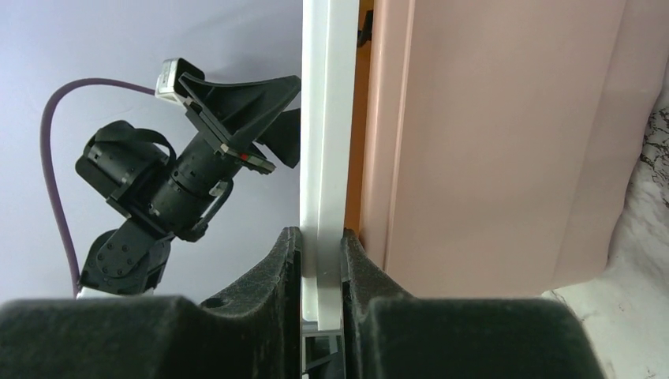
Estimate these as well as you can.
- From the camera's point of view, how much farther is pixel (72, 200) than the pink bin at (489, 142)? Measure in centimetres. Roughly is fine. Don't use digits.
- thirty-nine centimetres
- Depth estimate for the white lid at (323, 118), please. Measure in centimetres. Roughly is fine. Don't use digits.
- eleven centimetres
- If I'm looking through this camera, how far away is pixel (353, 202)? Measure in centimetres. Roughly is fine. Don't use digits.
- thirteen centimetres
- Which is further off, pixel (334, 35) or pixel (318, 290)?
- pixel (318, 290)
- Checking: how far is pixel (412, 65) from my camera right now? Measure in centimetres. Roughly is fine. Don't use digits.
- twelve centimetres
